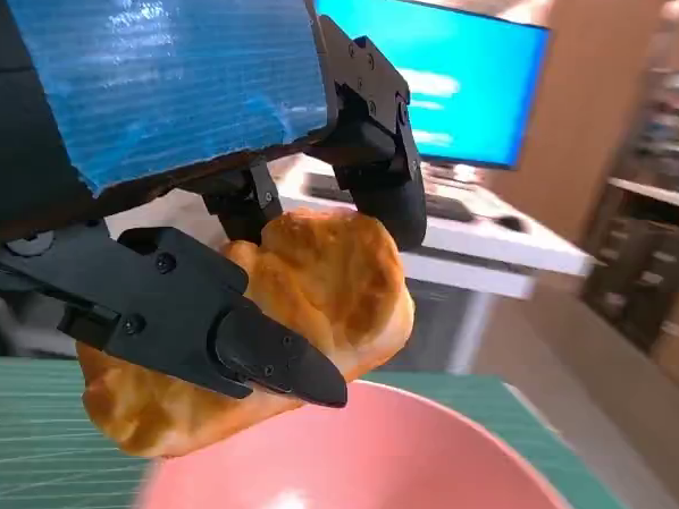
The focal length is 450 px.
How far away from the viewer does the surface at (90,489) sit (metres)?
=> Roughly 0.273 m
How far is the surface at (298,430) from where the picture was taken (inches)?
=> Roughly 10.5 in
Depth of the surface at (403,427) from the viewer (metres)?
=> Roughly 0.278 m
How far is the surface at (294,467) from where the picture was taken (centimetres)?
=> Roughly 26.4 cm
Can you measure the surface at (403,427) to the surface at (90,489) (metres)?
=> Roughly 0.199 m
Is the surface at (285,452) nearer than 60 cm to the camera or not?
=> Yes
